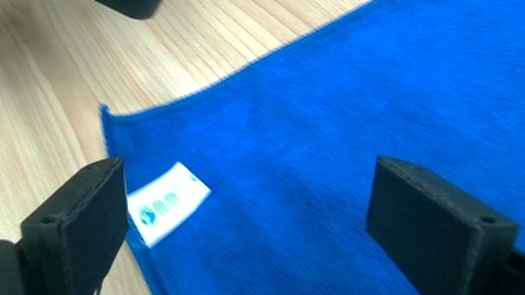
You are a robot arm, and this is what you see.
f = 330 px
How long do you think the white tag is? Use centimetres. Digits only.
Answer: 3.3
